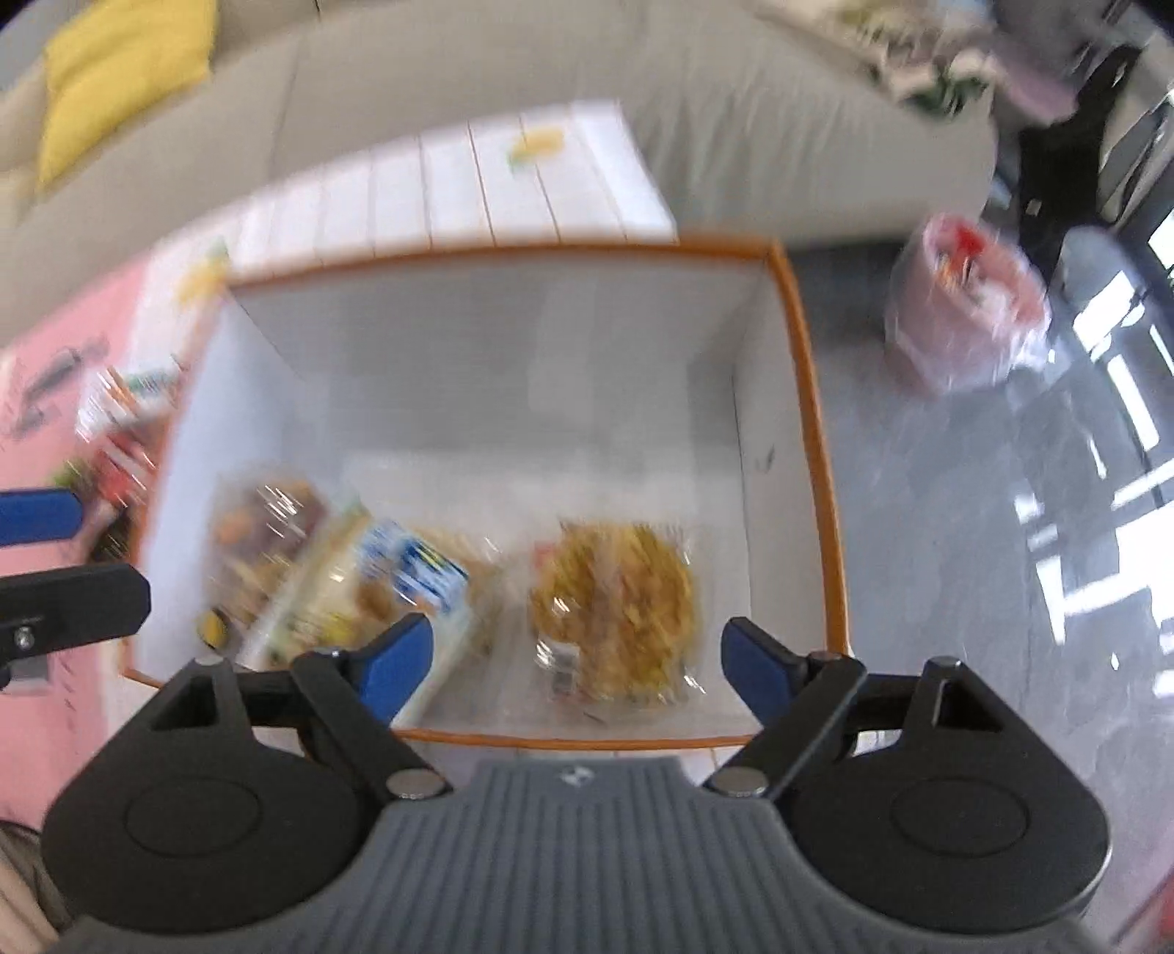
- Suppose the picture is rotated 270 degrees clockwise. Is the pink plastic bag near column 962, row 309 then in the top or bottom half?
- Top
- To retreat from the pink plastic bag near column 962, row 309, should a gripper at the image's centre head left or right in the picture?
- Left
